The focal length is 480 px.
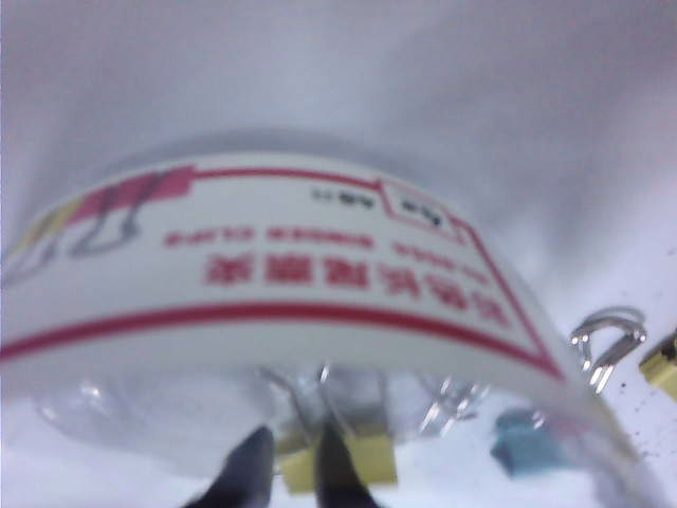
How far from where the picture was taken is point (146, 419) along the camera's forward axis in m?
0.103

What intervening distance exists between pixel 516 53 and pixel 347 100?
2.5cm

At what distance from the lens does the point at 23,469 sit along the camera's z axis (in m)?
0.108

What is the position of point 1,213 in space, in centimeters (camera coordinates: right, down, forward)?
(-5.2, -0.6, 7.3)

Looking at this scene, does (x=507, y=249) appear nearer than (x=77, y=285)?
No

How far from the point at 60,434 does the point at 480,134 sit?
0.103m

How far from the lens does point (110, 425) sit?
4.04 inches

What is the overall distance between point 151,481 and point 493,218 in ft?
0.326

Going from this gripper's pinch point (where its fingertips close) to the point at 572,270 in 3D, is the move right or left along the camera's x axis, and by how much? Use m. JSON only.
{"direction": "right", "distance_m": 0.053}

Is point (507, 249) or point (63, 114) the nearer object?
point (63, 114)

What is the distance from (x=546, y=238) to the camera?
0.287ft

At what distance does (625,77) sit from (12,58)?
8.5 centimetres

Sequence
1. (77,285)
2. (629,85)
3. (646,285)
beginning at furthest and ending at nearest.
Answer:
(646,285) > (629,85) > (77,285)

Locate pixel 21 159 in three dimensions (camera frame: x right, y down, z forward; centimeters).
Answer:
(-4.6, -1.3, 6.8)

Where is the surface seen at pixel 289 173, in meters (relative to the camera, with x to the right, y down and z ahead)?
(-0.007, -0.010, 0.062)

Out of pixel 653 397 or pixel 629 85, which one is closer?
pixel 629 85

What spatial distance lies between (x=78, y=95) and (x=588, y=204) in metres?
0.082

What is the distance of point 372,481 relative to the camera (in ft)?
0.397

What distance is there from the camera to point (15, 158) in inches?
2.68

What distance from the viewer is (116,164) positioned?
70 mm

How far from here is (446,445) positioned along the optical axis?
122 mm

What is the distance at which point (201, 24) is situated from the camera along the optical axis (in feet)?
0.202

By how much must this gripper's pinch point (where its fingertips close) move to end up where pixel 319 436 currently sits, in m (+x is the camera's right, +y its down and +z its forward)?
(0.003, 0.006, 0.016)

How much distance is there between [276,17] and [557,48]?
0.039 m

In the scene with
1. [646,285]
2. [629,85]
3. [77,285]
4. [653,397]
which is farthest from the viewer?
[653,397]

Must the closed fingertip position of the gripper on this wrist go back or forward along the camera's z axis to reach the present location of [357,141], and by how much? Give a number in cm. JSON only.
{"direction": "back", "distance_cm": 2.3}

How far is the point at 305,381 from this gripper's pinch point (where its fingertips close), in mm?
11
